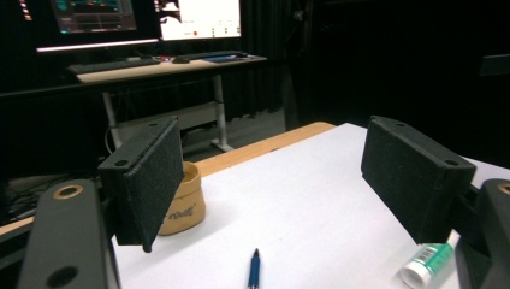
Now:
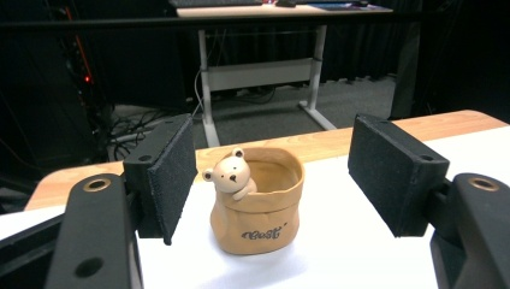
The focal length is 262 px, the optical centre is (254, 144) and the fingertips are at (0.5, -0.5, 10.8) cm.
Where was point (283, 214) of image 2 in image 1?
[192, 198]
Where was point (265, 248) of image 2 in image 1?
[186, 224]
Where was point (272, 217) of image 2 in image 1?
[185, 200]
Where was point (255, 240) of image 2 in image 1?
[178, 219]
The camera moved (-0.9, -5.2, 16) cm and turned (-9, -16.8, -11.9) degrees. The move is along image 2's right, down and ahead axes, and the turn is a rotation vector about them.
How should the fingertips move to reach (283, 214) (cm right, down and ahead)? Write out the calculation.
Match in image 1: (192, 198)
Lens distortion: small
Without the rotation = (192, 198) rotated by (9, 16.8, 11.9) degrees = (265, 150)
Disparity in y = 150 − 214 = -64 px
Pixels from centre = 150 − 144 = 6 px
Depth = (focal length × move down − pixels from centre × move ahead) ÷ disparity = (262 × (-5.2) − 6 × 16) ÷ (-64) = (-1362.4 − 96) ÷ (-64) = -1458.4 ÷ (-64) = 22.8 cm
Right of the camera = (x − centre x) × depth ÷ focal length = (283 − 254) × 22.8 ÷ 262 = 2.5 cm
Down from the camera = (y − centre y) × depth ÷ focal length = (214 − 144) × 22.8 ÷ 262 = 6.1 cm
Offset = (right, down, depth) − fingertips = (2.5, 6.1, 22.8) − (0.5, -0.5, 10.8) = (2.0, 6.6, 12.0) cm
Between the fingers? no
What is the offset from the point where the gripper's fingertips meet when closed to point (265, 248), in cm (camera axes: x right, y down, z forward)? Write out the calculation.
Match in image 1: (186, 224)
Lens distortion: small
Without the rotation = (186, 224) rotated by (9, 16.8, 11.9) degrees = (255, 172)
Disparity in y = 172 − 248 = -76 px
Pixels from centre = 172 − 144 = 28 px
Depth = (focal length × move down − pixels from centre × move ahead) ÷ disparity = (262 × (-5.2) − 28 × 16) ÷ (-76) = (-1362.4 − 448) ÷ (-76) = -1810.4 ÷ (-76) = 23.8 cm
Right of the camera = (x − centre x) × depth ÷ focal length = (265 − 254) × 23.8 ÷ 262 = 1.0 cm
Down from the camera = (y − centre y) × depth ÷ focal length = (248 − 144) × 23.8 ÷ 262 = 9.4 cm
Offset = (right, down, depth) − fingertips = (1.0, 9.4, 23.8) − (0.5, -0.5, 10.8) = (0.5, 9.9, 13.0) cm
Between the fingers? no
